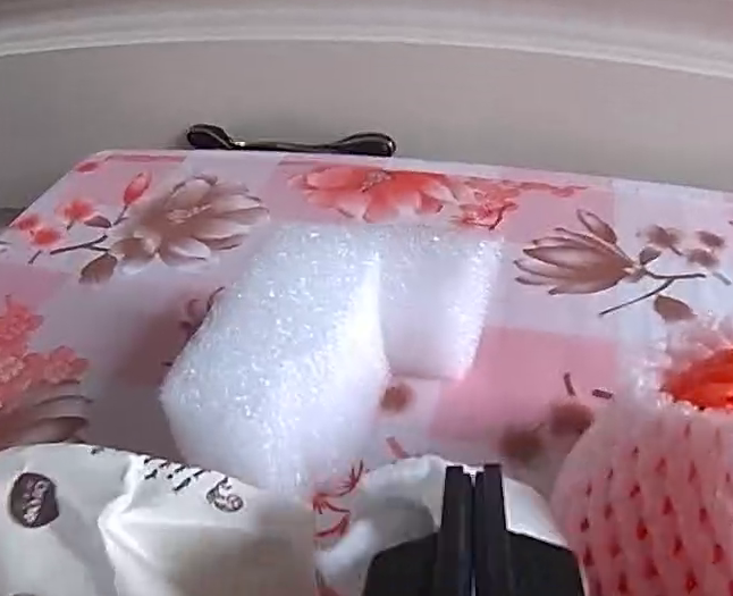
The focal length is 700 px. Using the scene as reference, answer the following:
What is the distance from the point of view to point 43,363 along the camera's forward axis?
24.6 centimetres

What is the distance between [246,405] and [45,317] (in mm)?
159

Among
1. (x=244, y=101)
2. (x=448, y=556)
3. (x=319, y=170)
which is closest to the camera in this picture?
(x=448, y=556)

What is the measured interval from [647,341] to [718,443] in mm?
123

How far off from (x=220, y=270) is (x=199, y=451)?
0.459 ft

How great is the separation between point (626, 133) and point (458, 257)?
0.196 m

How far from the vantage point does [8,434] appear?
21.7cm

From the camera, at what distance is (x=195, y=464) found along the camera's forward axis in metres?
0.160

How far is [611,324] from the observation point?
0.798ft

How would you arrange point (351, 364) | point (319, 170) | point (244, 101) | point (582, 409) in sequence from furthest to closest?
1. point (244, 101)
2. point (319, 170)
3. point (582, 409)
4. point (351, 364)

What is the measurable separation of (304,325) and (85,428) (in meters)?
0.099

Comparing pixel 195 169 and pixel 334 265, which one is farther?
pixel 195 169

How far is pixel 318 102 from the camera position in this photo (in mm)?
384

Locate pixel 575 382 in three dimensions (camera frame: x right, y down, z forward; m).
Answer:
(0.068, 0.028, 0.222)

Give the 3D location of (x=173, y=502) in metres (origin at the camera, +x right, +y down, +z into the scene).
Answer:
(-0.042, 0.042, 0.139)

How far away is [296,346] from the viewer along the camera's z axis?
16.5cm

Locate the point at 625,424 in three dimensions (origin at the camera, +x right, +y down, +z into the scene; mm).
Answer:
(53, 26, 136)

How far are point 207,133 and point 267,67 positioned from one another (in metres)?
0.057

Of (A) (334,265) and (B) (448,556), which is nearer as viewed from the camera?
(B) (448,556)

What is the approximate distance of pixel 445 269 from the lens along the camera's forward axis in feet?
0.653

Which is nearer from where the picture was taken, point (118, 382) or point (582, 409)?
point (582, 409)

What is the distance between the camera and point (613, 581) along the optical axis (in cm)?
12.6

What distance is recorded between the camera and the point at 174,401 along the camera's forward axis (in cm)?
15.5
